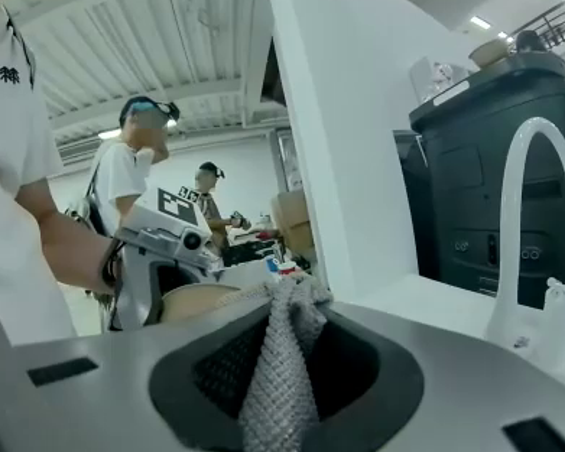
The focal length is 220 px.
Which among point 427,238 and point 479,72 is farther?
point 427,238

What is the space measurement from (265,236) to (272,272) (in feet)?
2.783

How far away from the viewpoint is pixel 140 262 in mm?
164

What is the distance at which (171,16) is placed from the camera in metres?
1.302

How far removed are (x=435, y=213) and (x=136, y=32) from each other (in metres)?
2.687

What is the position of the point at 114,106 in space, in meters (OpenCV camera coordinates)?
(-2.344, -1.551, 2.322)

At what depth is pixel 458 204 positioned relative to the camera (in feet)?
1.929

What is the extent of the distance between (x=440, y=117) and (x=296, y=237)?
53.74 inches

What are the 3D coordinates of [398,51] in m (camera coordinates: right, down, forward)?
(1.182, -1.754, 1.623)

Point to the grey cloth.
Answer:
(275, 399)

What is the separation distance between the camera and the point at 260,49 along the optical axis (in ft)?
5.833

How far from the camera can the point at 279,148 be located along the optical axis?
8.182 feet

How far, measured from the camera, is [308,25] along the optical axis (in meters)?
0.537

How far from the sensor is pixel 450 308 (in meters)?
0.430

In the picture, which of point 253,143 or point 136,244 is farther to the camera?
point 253,143

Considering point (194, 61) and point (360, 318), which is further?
point (194, 61)

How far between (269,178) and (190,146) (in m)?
1.510

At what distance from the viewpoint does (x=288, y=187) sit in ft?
8.260
